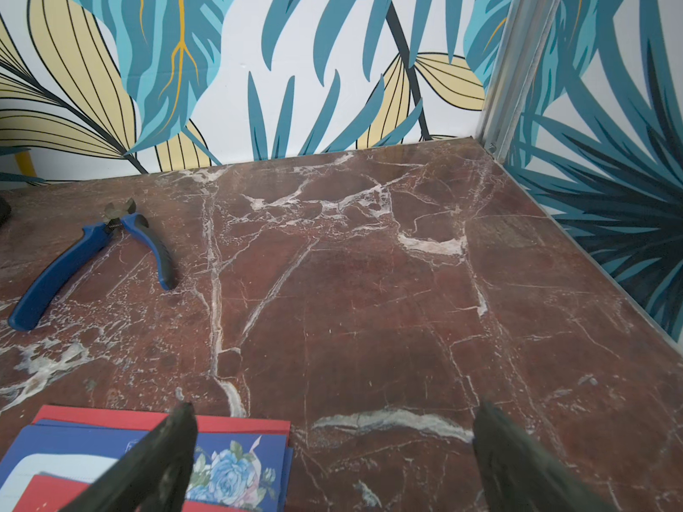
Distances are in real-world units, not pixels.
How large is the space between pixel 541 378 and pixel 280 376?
0.574ft

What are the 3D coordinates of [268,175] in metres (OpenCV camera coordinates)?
(-0.096, -0.099, 0.373)

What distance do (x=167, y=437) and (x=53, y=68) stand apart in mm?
467

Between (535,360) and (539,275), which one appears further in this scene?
(539,275)

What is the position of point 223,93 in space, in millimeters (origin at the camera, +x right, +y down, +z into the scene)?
(-158, -201, 374)

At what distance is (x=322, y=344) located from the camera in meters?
0.22

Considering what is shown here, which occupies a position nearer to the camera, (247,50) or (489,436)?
(489,436)

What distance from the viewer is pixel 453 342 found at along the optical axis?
21.4 cm

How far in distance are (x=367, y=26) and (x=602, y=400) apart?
407mm

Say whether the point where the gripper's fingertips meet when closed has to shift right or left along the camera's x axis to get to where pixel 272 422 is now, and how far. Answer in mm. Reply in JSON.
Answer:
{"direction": "left", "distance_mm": 41}

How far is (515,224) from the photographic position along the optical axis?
0.972ft

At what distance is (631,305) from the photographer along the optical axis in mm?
231

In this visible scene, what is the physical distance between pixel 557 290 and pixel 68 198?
54.8 centimetres

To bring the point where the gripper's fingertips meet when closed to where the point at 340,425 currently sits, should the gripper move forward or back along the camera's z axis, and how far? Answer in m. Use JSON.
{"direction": "forward", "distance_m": 0.084}

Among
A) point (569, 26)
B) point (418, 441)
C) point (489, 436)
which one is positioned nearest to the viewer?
point (489, 436)

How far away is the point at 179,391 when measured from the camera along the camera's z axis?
0.643 feet

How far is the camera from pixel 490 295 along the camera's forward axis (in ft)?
0.79

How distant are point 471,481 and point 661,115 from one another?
1.032ft

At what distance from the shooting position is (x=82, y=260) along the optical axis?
0.27 metres

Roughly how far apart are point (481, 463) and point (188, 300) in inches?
9.25

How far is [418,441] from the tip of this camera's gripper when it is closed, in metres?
0.10

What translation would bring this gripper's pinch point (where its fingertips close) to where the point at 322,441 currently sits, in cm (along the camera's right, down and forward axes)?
(-0.9, 5.5, 7.9)

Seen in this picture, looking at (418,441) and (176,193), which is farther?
(176,193)

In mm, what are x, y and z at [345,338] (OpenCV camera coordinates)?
(2, 58, 219)

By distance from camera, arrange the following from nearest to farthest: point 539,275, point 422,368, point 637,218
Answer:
point 422,368
point 539,275
point 637,218

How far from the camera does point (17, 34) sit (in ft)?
1.01

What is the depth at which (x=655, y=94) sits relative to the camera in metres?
0.25
